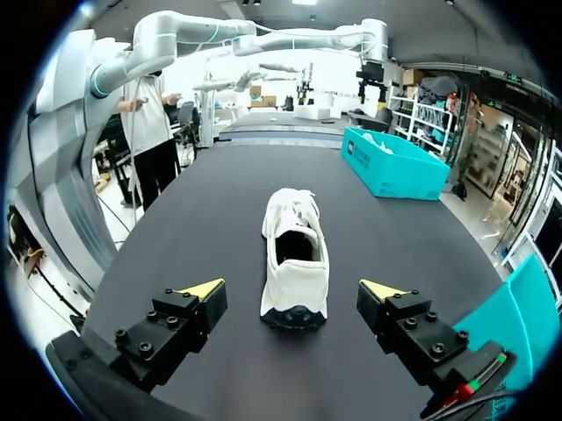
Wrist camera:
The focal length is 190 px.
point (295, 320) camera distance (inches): 7
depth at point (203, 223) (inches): 15
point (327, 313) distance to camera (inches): 9
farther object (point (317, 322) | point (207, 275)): point (207, 275)
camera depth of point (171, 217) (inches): 15
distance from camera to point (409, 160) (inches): 17
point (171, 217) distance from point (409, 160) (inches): 26
